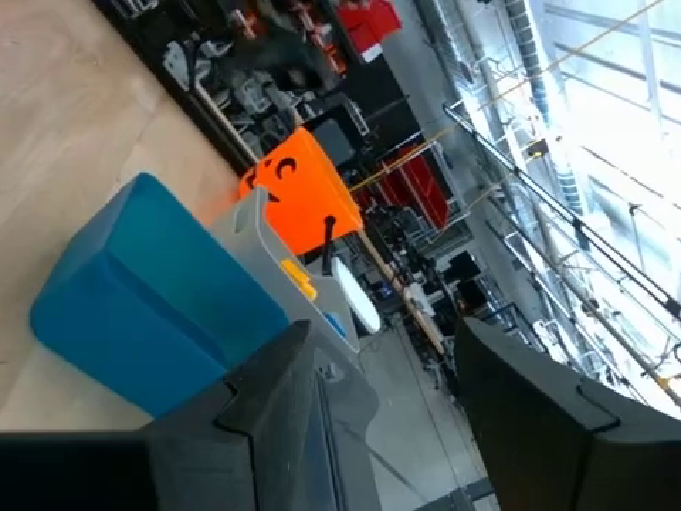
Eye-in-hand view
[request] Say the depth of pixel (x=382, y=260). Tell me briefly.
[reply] It's about 8.3ft away.
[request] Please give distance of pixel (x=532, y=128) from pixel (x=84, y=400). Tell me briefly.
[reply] 14.1ft
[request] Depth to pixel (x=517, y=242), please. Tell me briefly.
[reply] Around 13.9ft.
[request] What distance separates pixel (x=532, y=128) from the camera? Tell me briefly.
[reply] Around 13.0ft.
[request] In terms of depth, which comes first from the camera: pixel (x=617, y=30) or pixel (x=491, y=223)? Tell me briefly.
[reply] It's pixel (x=617, y=30).
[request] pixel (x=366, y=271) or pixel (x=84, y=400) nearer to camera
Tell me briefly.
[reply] I'd say pixel (x=84, y=400).
